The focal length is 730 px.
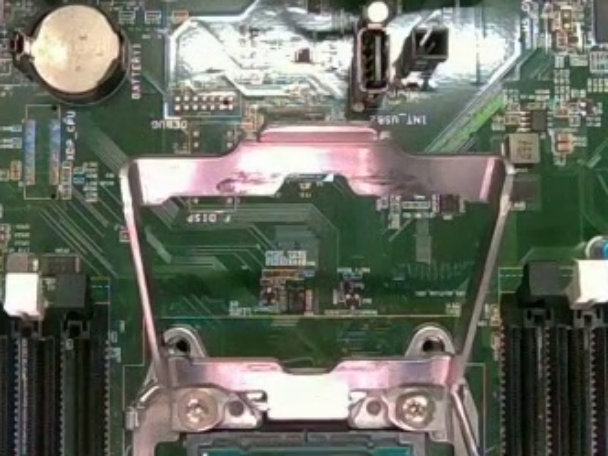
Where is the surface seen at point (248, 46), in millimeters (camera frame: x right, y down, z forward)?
(-13, -41, 166)

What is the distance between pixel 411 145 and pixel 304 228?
0.100 feet

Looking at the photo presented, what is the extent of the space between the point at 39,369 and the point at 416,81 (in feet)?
0.346

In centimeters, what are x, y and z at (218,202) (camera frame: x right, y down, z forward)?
(-1.9, -0.6, 16.3)

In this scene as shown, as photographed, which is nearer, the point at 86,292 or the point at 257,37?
the point at 86,292

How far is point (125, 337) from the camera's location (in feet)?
0.523

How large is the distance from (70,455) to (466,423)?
8.7 centimetres

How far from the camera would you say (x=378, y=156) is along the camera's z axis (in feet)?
0.539

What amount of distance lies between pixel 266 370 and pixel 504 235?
6.1 cm

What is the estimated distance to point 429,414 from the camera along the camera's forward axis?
0.514 ft

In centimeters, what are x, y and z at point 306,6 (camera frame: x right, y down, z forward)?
(0.0, -5.0, 16.7)

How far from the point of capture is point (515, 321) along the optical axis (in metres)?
0.161

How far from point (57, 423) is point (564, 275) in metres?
0.112

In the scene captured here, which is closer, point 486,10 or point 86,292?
point 86,292

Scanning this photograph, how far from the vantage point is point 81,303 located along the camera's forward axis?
143mm

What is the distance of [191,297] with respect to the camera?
6.33 inches

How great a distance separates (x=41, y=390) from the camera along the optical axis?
15.5cm

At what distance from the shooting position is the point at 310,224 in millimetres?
163

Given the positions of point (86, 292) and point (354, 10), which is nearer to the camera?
point (86, 292)

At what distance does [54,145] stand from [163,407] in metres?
0.064

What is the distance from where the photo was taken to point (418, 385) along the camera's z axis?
0.515 feet
